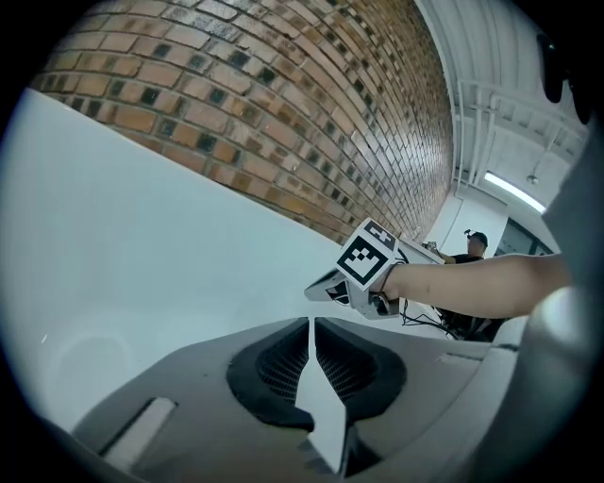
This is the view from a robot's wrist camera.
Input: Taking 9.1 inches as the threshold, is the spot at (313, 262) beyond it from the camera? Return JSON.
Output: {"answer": true}
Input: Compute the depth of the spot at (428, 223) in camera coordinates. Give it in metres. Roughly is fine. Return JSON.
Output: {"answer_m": 1.95}
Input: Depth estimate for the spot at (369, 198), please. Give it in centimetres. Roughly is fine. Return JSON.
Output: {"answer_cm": 73}
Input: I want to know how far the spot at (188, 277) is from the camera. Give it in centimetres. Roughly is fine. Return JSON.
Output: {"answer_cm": 33}
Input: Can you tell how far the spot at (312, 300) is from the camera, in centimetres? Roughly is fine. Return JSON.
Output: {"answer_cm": 28}
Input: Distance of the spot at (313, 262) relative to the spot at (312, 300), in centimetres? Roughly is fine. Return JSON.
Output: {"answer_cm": 27}
